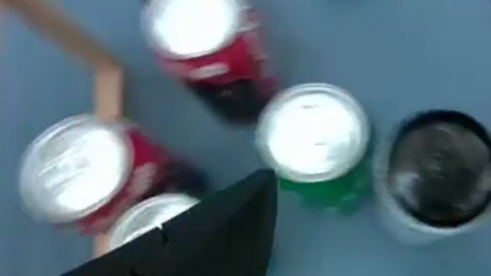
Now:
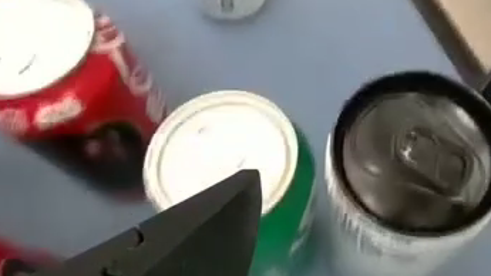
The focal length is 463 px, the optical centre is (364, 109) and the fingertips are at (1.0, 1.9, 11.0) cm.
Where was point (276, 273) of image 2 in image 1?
[332, 208]
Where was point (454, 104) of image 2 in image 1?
[476, 136]
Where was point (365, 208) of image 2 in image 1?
[396, 196]
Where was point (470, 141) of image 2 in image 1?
[480, 165]
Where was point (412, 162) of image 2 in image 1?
[434, 174]
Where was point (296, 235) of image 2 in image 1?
[351, 191]
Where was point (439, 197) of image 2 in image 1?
[446, 201]
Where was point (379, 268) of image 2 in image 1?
[401, 231]
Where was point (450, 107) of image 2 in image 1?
[472, 138]
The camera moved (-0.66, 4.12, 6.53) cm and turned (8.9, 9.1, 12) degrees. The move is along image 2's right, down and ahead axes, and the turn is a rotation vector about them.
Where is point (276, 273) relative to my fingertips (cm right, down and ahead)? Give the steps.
Same point in image 1: (332, 208)
Lens distortion: small
Corrected for the turn = (332, 208) rotated by (-8.9, -9.1, -12) degrees = (285, 302)
Shift in y = 302 - 273 = 29 px
Pixels from centre = 302 - 109 = 193 px
Depth = (focal length * move down - pixels from centre * move ahead) / shift = (463 * 4.12 - 193 * 6.53) / 29 = (1907.56 - 1260.29) / 29 = 647.27 / 29 = 22.3 cm
Right of the camera = (x - centre x) * depth / focal length = (276 - 364) * 22.3 / 463 = -4.2 cm
Down from the camera = (y - centre y) * depth / focal length = (273 - 109) * 22.3 / 463 = 7.9 cm
Offset = (right, down, depth) - fingertips = (-4.2, 7.9, 22.3) - (1.0, 1.9, 11.0) = (-5.2, 6.0, 11.3) cm
If I closed now, would that point be between the fingertips? no
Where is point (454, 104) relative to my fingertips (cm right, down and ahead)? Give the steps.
Same point in image 1: (476, 136)
Lens distortion: small
Corrected for the turn = (476, 136) rotated by (-8.9, -9.1, -12) degrees = (413, 191)
Shift in y = 191 - 104 = 87 px
Pixels from centre = 191 - 109 = 82 px
Depth = (focal length * move down - pixels from centre * move ahead) / shift = (463 * 4.12 - 82 * 6.53) / 87 = (1907.56 - 535.46) / 87 = 1372.1 / 87 = 15.8 cm
Right of the camera = (x - centre x) * depth / focal length = (454 - 364) * 15.8 / 463 = 3.1 cm
Down from the camera = (y - centre y) * depth / focal length = (104 - 109) * 15.8 / 463 = -0.2 cm
Offset = (right, down, depth) - fingertips = (3.1, -0.2, 15.8) - (1.0, 1.9, 11.0) = (2.1, -2.1, 4.8) cm
If I closed now, would that point be between the fingertips? no
